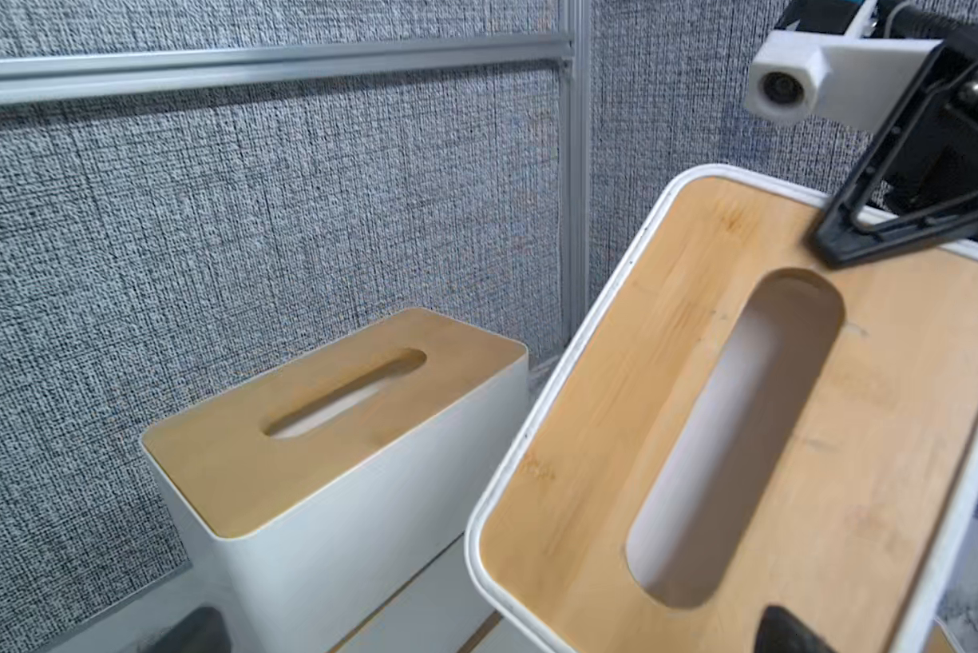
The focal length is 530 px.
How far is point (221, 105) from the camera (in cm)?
54.1
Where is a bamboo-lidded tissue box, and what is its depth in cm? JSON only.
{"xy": [751, 453], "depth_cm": 19.4}
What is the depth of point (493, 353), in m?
0.35
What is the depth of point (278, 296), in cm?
63.8
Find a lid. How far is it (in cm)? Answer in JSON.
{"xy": [256, 447], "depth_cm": 28.0}
